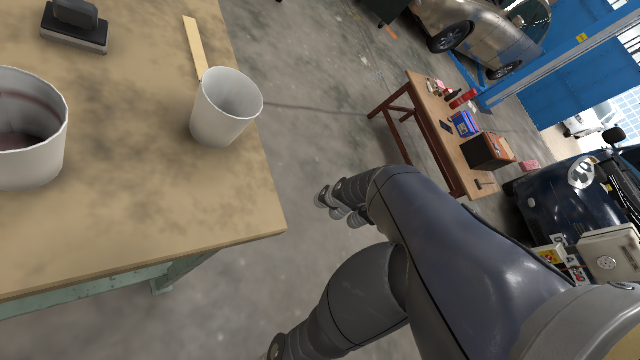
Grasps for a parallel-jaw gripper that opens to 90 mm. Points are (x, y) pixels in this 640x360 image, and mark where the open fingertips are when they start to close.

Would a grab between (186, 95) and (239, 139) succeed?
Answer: Yes

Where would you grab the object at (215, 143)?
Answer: [[188, 103], [249, 133]]

